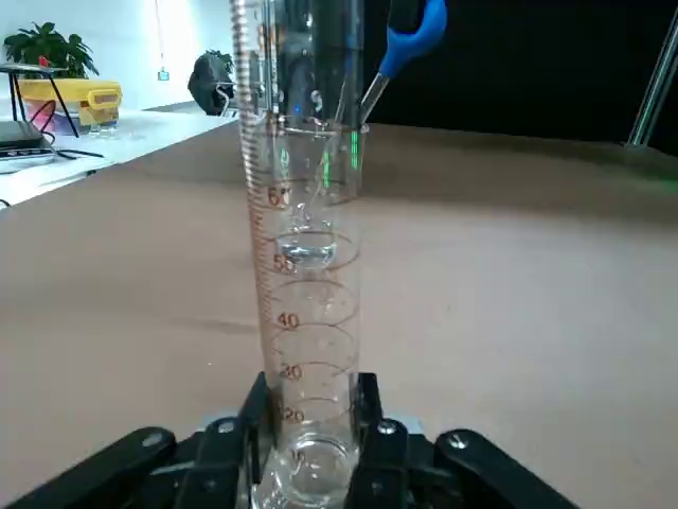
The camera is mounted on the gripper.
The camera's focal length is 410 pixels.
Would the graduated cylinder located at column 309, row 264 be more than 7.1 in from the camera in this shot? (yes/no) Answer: no
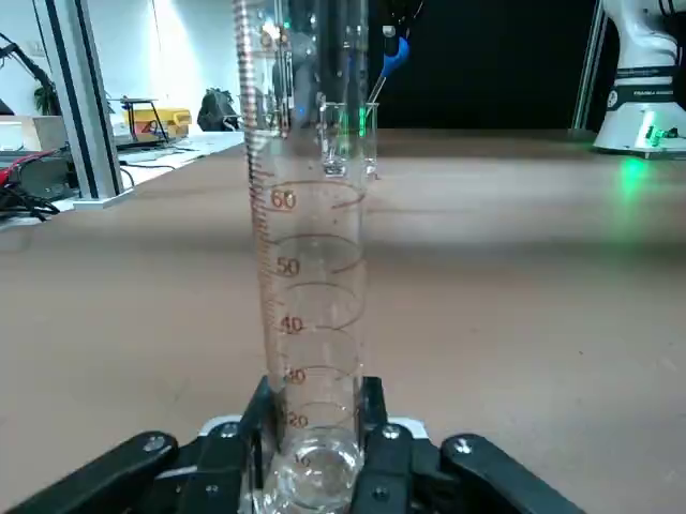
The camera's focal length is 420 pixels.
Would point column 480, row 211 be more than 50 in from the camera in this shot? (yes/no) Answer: no
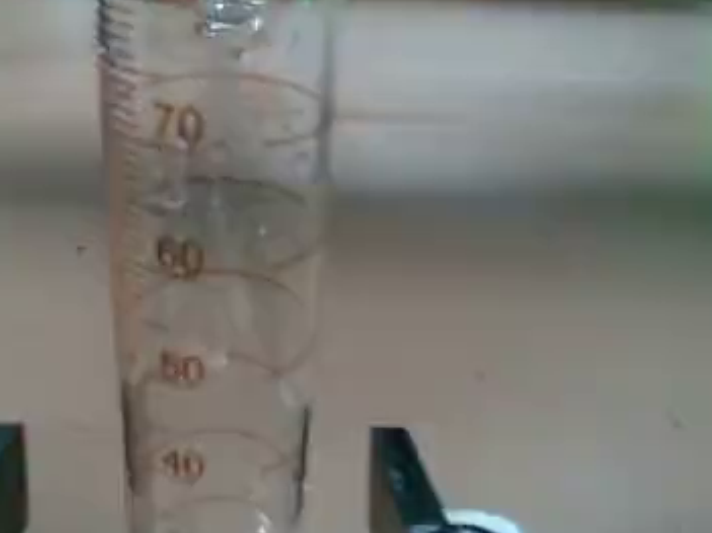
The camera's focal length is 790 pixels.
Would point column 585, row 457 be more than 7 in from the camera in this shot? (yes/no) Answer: yes
